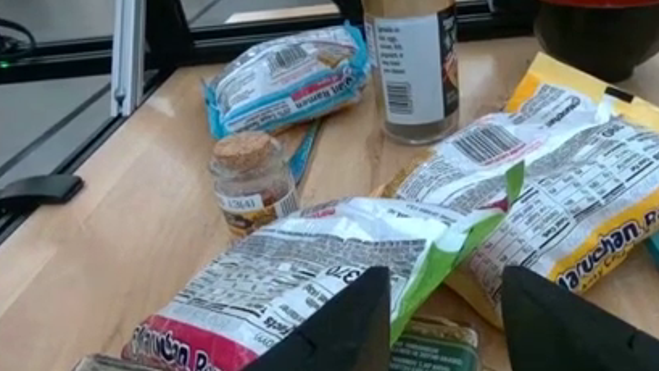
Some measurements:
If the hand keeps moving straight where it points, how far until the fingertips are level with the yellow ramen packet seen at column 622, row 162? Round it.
5in in the pointing direction.
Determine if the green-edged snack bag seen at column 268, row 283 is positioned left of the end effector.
Yes.
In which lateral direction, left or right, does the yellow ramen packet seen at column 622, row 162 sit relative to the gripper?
The yellow ramen packet seen at column 622, row 162? right.
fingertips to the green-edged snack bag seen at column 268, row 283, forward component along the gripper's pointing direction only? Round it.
It's 2in.
